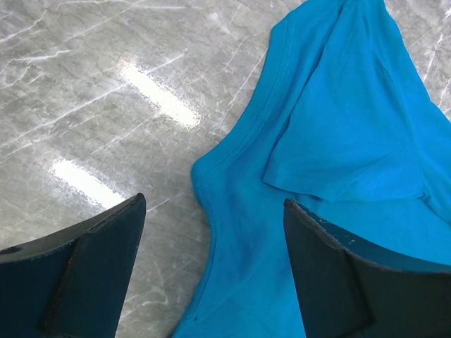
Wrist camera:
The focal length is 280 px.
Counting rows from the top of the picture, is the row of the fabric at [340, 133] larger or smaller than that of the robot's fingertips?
Smaller

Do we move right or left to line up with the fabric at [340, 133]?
Right

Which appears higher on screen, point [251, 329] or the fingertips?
The fingertips

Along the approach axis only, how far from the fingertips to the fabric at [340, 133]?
Approx. 13 centimeters

